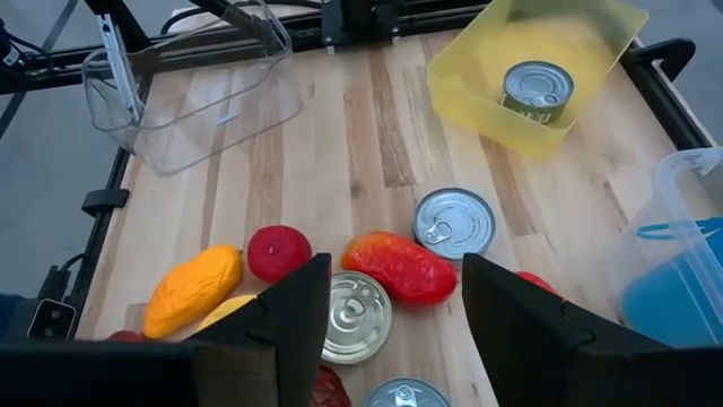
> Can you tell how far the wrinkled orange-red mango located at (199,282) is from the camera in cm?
37.3
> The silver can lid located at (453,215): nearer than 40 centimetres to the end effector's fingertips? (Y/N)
Y
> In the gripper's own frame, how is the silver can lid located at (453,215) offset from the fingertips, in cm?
8.8 to the right, 9.4 down, 27.6 forward
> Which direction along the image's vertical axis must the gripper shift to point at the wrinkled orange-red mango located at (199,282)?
down
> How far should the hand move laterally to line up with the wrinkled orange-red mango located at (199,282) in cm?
17.8 to the left
